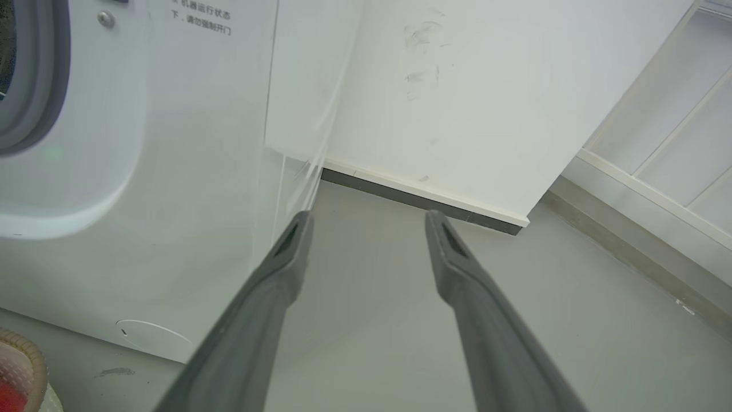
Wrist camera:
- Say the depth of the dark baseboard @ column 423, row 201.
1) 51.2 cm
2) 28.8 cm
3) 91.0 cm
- 3
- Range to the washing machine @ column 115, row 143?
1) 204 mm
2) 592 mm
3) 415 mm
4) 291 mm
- 1
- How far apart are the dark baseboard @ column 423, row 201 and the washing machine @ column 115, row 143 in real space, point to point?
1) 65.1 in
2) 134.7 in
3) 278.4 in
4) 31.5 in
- 4
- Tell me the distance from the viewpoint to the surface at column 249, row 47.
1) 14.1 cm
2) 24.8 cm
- 1
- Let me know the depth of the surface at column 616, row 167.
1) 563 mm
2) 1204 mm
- 2
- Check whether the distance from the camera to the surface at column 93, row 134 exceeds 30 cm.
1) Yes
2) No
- 2
